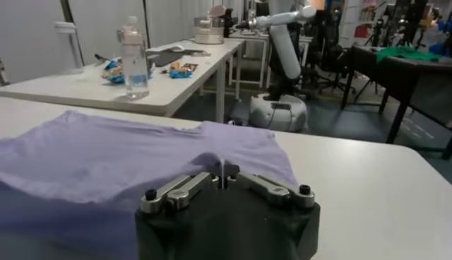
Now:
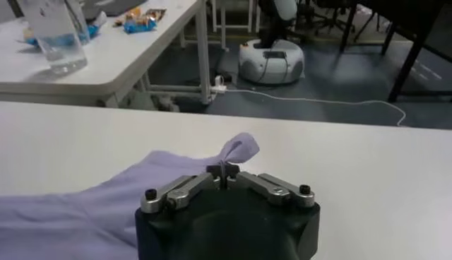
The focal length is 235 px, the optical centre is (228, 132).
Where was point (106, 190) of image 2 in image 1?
[175, 150]
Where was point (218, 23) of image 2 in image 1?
[233, 78]
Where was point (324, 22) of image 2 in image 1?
[327, 84]
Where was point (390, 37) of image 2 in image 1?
[386, 99]
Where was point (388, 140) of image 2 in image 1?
[334, 143]
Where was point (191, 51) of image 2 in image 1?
[209, 99]
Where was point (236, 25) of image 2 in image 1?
[249, 80]
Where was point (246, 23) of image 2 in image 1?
[258, 80]
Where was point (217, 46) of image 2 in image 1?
[232, 97]
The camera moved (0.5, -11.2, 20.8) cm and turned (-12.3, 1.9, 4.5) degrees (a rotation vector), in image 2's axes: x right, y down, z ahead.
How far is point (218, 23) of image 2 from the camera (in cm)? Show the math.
Same point in image 1: (233, 78)
Lens distortion: small
Corrected for the turn = (233, 78) rotated by (12.3, -1.9, -4.5) degrees = (219, 21)
Parallax in y = 21 - 23 = -2 px, too small to triangulate
Depth by eye ≈ 354.5 cm
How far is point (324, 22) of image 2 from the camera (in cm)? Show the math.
Same point in image 1: (327, 84)
Lens distortion: small
Corrected for the turn = (327, 84) rotated by (12.3, -1.9, -4.5) degrees = (319, 21)
Parallax in x = 319 - 324 = -5 px, too small to triangulate
Depth by eye ≈ 319.5 cm
